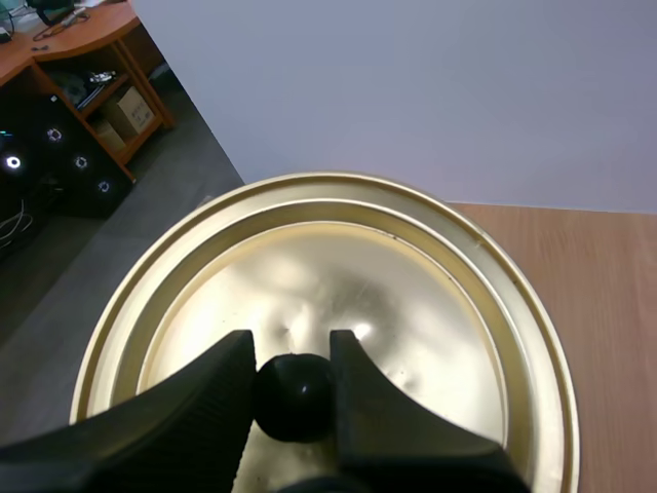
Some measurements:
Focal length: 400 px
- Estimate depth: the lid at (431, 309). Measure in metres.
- 0.151 m
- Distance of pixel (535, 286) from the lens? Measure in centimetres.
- 43.2 cm
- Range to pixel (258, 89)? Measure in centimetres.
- 48.2 cm
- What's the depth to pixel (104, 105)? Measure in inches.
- 79.0 in
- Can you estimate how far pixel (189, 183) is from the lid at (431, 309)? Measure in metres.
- 1.970 m
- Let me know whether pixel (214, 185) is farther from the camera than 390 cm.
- No
